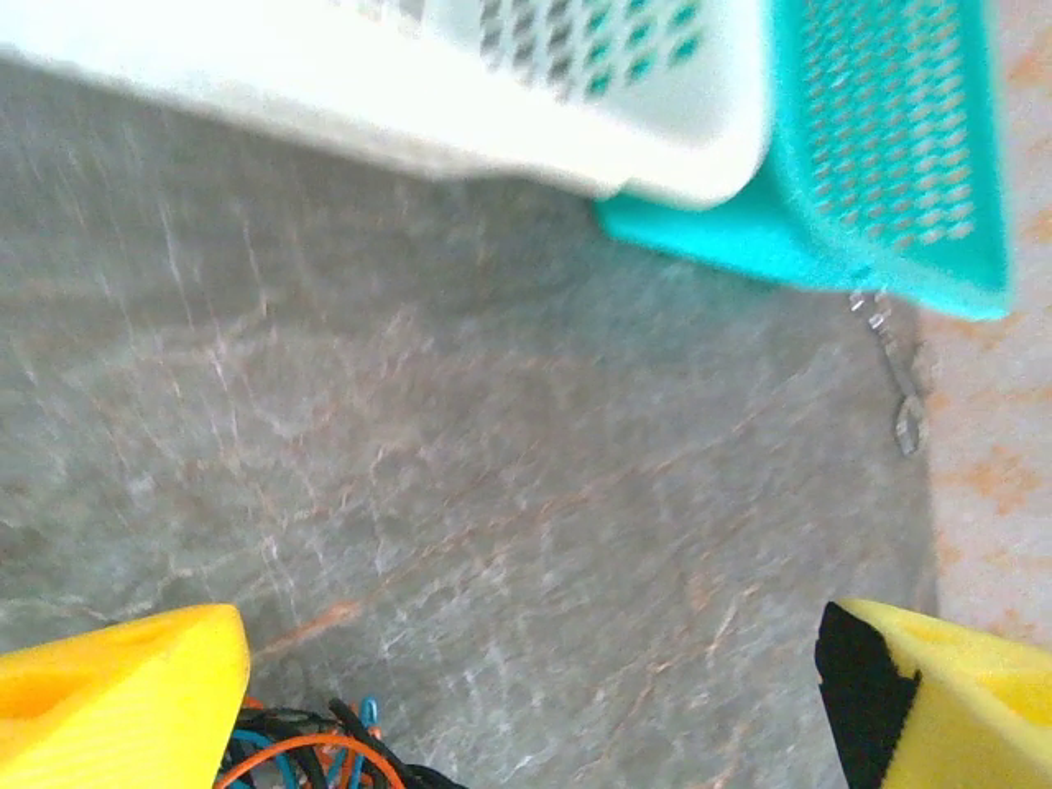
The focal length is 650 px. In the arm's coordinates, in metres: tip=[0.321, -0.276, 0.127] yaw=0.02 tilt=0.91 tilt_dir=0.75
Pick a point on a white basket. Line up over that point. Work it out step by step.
White basket: at (403, 102)
Going straight down, the gripper lands at: (241, 556)
Error right in the image ≈ -0.013 m (measured parallel to the ground, though from here the point appears right of the landing spot)
Error up in the image ≈ 0.082 m
Image right, in the arm's axes = (cos(yaw), sin(yaw)) = (cos(0.02), sin(0.02)) = (1.000, 0.020)
Image up, in the arm's axes = (-sin(yaw), cos(yaw)) = (-0.020, 1.000)
Move = error right × image right + error up × image up = -0.013 × (1.000, 0.020) + 0.082 × (-0.020, 1.000) = (-0.015, 0.082) m
Goal = tip + move = (0.321, -0.276) + (-0.015, 0.082) = (0.306, -0.194) m
Length of the move = √((-0.015)² + 0.082²) = 0.083 m
Already lined up (within 0.02 m)? 0.083 ≥ 0.02, so no
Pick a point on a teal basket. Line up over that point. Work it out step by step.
Teal basket: at (875, 193)
Going straight down, the gripper lands at: (241, 556)
Error right in the image ≈ 0.342 m
Error up in the image ≈ 0.181 m
Image right, in the arm's axes = (cos(yaw), sin(yaw)) = (cos(0.02), sin(0.02)) = (1.000, 0.020)
Image up, in the arm's axes = (-sin(yaw), cos(yaw)) = (-0.020, 1.000)
Move = error right × image right + error up × image up = 0.342 × (1.000, 0.020) + 0.181 × (-0.020, 1.000) = (0.338, 0.188) m
Goal = tip + move = (0.321, -0.276) + (0.338, 0.188) = (0.659, -0.088) m
Length of the move = √(0.338² + 0.188²) = 0.387 m
Already lined up (within 0.02 m)? 0.387 ≥ 0.02, so no
